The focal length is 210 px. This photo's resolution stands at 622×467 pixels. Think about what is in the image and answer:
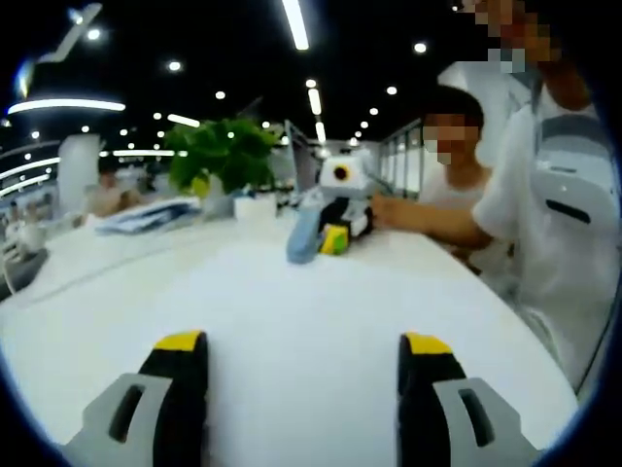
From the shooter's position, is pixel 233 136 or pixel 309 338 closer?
pixel 309 338

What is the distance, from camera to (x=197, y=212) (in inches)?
20.24

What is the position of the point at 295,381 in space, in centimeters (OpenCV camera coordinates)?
(-0.8, 7.4, 9.1)

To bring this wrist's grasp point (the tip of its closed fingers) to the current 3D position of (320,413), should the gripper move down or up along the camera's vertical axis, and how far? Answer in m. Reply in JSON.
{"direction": "down", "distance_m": 0.030}

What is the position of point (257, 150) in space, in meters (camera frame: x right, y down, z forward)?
(-0.138, -0.237, 0.492)

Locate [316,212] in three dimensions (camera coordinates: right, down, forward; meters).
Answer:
(0.007, -0.034, 0.244)

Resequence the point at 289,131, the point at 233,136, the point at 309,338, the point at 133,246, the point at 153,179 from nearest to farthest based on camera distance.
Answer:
the point at 309,338, the point at 133,246, the point at 233,136, the point at 289,131, the point at 153,179

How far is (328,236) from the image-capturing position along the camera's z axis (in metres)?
0.258

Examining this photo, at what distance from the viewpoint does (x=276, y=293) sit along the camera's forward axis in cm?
17.7

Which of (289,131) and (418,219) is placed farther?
(289,131)

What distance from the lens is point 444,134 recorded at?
0.389 meters

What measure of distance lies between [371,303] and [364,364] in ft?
0.220

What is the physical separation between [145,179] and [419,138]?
660.8cm

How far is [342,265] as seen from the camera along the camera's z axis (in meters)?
0.236

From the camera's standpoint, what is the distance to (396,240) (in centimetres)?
33.0

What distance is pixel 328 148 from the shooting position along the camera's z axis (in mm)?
5858

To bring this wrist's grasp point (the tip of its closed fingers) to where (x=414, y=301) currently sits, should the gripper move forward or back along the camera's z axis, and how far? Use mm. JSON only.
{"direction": "forward", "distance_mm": 37}

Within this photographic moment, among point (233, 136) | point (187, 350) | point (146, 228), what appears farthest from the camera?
point (233, 136)

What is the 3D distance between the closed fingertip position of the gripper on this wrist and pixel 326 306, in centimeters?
3.8

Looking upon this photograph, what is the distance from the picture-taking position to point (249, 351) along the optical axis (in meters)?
0.110

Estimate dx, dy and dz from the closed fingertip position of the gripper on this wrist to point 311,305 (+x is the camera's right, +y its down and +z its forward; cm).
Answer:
(0.4, 0.0, 3.7)

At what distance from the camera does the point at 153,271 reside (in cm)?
19.7

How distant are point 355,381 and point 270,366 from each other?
0.048 meters

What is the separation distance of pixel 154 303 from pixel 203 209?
43.6cm

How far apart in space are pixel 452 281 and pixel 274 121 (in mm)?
5904

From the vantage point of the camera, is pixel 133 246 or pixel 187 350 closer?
pixel 187 350

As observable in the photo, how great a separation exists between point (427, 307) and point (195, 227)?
17.35 inches
